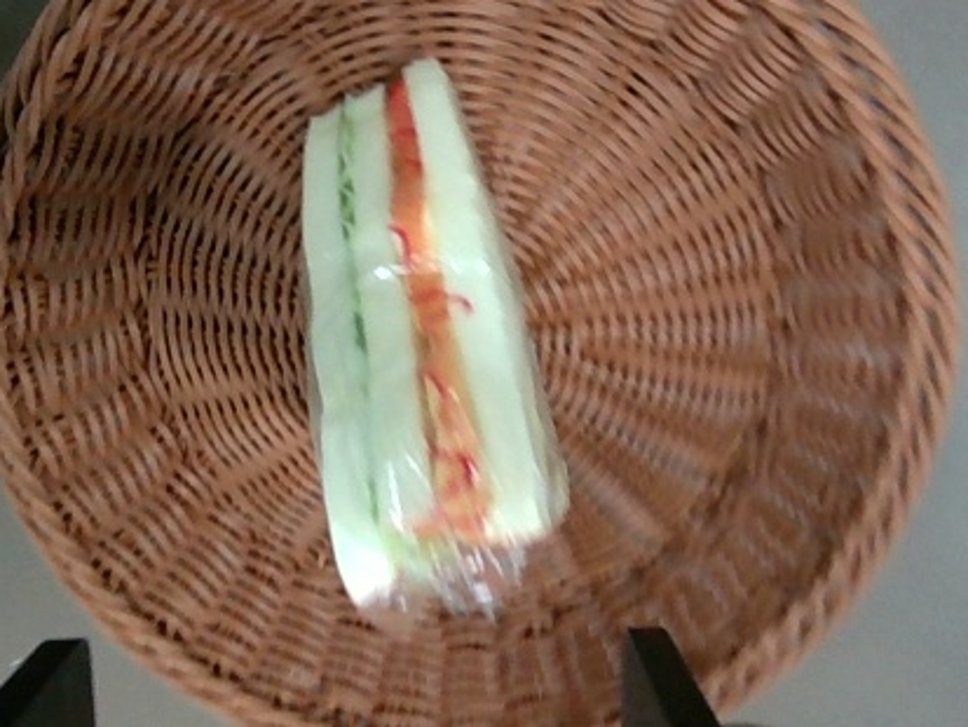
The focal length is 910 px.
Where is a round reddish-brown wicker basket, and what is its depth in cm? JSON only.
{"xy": [720, 179], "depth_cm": 29.2}
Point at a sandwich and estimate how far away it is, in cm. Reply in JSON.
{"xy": [425, 355], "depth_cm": 21.8}
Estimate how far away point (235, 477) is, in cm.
32.3
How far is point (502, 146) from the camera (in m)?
0.292
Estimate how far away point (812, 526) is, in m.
0.289
